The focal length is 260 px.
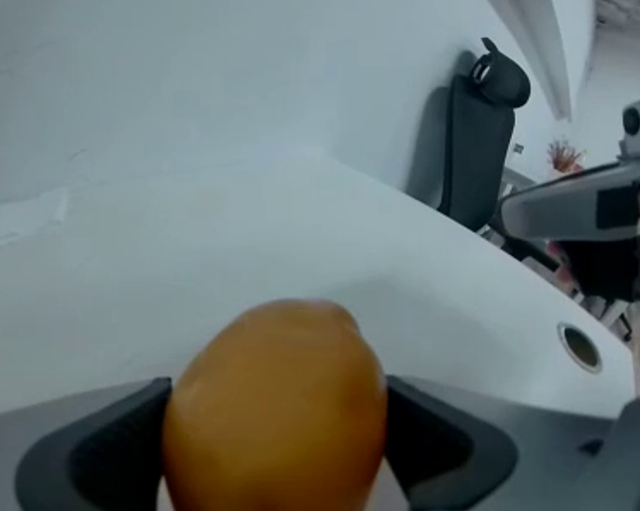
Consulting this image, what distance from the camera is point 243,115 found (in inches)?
14.63

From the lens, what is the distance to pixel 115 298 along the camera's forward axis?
0.505 feet

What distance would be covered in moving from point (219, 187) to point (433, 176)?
833 millimetres

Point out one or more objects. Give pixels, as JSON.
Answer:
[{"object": "food", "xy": [272, 431]}]

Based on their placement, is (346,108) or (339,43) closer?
(339,43)

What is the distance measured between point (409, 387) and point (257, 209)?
26.0cm

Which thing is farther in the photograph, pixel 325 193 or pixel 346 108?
pixel 346 108

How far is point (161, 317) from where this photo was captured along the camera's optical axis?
0.506 ft

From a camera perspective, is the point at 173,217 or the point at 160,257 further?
the point at 173,217

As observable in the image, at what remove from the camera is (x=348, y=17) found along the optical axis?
1.235 ft

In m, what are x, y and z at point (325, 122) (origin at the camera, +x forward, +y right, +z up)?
(0.484, 0.017, 0.267)

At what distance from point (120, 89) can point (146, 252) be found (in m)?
0.236

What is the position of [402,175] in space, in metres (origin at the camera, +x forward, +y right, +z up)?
(0.774, 0.259, 0.247)

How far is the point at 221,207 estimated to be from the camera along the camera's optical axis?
0.281 m

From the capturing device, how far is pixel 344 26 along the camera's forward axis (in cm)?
38.3

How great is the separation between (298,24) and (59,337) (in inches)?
19.92

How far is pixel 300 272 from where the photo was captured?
224mm

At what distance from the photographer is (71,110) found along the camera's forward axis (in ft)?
0.674
